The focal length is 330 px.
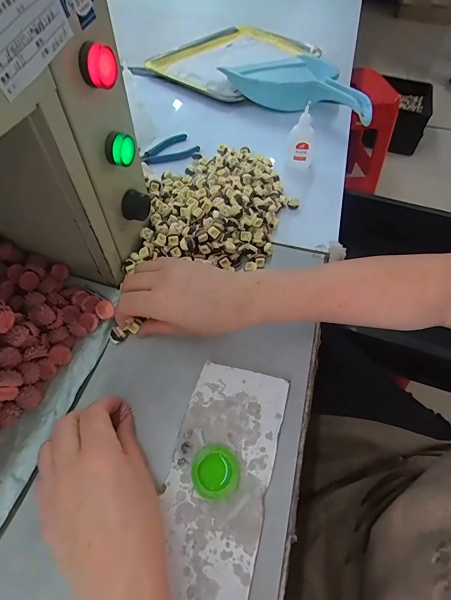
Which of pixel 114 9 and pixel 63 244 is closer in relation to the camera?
pixel 63 244

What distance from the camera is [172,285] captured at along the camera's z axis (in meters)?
0.296

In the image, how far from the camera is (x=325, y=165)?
0.502m

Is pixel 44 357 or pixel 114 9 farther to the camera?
pixel 114 9

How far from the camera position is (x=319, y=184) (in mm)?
478

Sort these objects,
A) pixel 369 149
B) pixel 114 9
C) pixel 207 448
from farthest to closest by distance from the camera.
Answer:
1. pixel 369 149
2. pixel 114 9
3. pixel 207 448

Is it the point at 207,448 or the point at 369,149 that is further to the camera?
the point at 369,149

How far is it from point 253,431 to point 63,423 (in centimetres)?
15.6

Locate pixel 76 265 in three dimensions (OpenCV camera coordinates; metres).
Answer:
(-0.160, -0.038, 0.362)

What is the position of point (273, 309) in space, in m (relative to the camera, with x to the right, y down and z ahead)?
(0.042, 0.008, 0.296)

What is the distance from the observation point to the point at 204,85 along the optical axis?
2.043 ft

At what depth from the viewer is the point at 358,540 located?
37.4cm

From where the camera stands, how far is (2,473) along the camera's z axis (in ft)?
0.899

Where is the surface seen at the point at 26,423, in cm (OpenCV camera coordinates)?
(-17.2, 10.7, 29.6)

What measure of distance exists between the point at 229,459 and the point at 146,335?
14.6 centimetres

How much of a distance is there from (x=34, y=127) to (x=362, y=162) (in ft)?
5.270

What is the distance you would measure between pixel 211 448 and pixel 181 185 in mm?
349

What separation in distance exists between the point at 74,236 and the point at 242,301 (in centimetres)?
17.1

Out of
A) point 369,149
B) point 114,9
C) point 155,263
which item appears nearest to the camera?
point 155,263

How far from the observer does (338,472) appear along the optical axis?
459 mm

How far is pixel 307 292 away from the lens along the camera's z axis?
0.297 metres

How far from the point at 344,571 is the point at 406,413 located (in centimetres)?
26.4

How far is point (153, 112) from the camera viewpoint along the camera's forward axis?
0.692m
